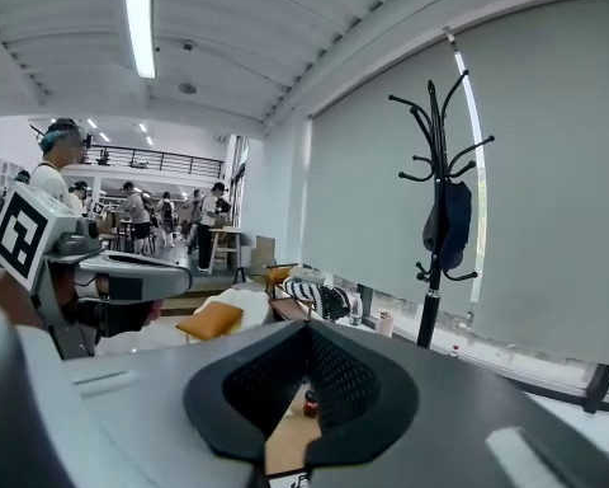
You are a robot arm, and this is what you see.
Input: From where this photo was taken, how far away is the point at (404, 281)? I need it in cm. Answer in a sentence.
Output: Relative to the camera, the point at (404, 281) sits at a depth of 117 centimeters.
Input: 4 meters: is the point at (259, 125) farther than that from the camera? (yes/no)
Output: no
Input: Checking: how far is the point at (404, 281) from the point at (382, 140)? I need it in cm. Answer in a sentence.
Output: Between the point at (404, 281) and the point at (382, 140), the distance is 106 centimeters.
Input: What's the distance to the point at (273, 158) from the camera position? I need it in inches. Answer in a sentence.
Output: In camera coordinates, the point at (273, 158) has a depth of 105 inches.
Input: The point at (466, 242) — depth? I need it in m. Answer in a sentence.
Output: Looking through the camera, the point at (466, 242) is about 0.45 meters away.
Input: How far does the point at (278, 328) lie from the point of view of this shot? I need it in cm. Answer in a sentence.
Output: From where the picture was taken, the point at (278, 328) is about 10 centimeters away.
